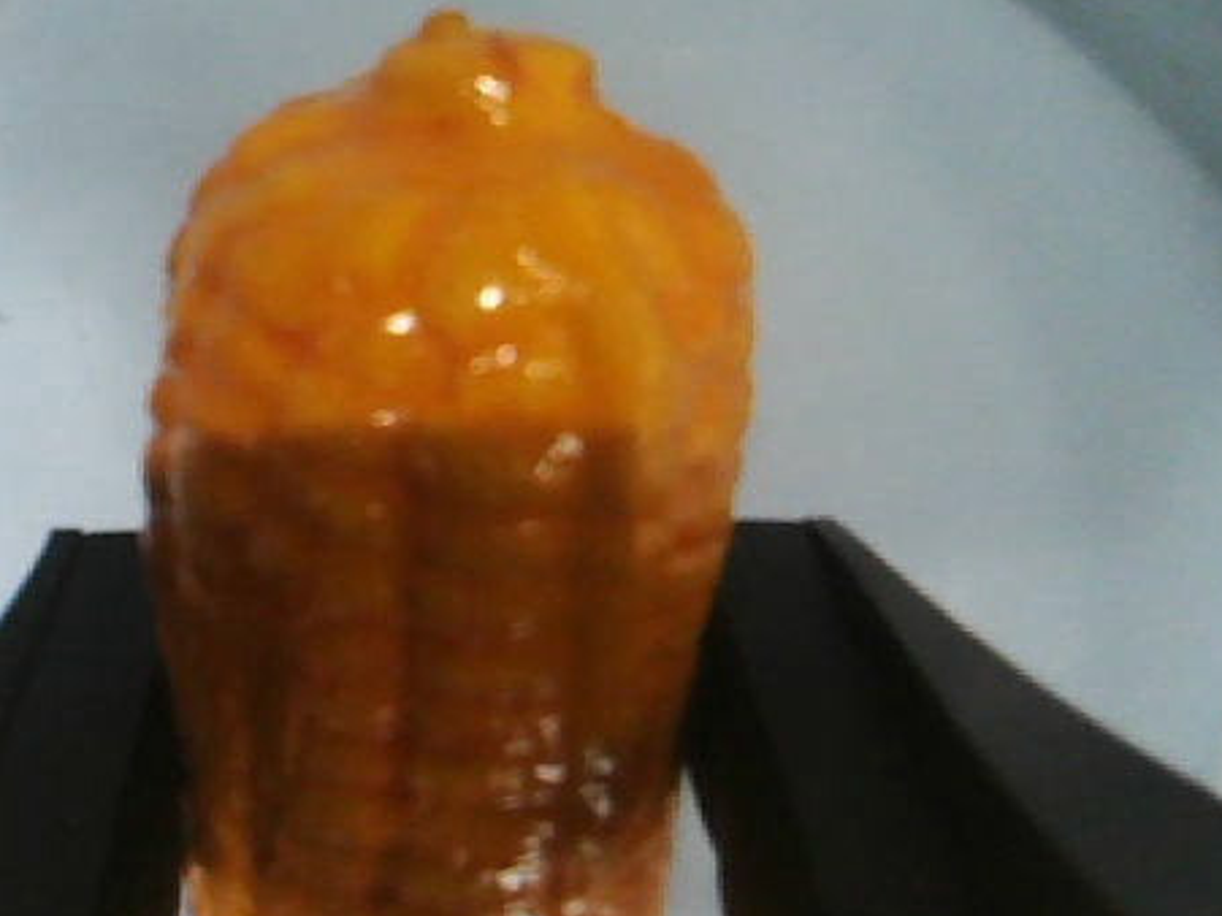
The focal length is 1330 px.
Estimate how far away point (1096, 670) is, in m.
0.13
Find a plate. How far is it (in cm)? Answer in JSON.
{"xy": [974, 191], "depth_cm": 12.6}
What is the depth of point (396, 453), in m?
0.08
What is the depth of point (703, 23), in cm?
12.8
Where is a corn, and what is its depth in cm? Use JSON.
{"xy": [456, 464], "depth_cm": 8.2}
